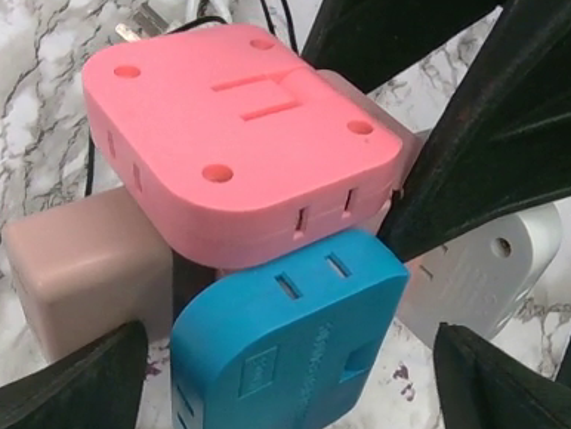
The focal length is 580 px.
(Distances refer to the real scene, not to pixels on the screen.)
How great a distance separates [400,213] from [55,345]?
0.09m

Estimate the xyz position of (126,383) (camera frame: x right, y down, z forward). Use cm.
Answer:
(-3.7, 4.0, 13.4)

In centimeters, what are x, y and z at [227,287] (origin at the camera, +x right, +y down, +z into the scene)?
(-1.2, 1.5, 11.6)

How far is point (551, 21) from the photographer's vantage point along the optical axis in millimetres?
110

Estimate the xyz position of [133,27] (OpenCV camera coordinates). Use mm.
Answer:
(-83, -103, 336)

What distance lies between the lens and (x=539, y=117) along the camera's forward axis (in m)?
0.13

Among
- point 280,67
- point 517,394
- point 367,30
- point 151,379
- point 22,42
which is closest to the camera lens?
point 517,394

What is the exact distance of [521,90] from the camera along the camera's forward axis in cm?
12.2

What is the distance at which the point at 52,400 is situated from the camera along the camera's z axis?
0.323ft

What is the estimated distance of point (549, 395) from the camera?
0.09 meters

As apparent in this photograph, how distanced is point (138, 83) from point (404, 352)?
0.780 feet

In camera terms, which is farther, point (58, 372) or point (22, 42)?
point (22, 42)

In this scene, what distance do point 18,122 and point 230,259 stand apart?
0.23 meters

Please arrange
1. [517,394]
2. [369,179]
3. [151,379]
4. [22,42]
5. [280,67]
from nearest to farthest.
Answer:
[517,394] → [369,179] → [280,67] → [151,379] → [22,42]

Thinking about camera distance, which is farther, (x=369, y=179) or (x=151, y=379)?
(x=151, y=379)

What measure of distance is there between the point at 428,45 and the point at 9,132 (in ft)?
0.69

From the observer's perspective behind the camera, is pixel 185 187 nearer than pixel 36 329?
Yes

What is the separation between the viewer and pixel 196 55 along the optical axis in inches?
5.63

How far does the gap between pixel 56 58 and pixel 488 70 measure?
258 millimetres

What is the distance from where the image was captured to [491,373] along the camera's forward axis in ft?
0.35

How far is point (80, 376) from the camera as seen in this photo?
0.360ft

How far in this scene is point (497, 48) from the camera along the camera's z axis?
11.9cm

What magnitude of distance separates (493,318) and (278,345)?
0.08m
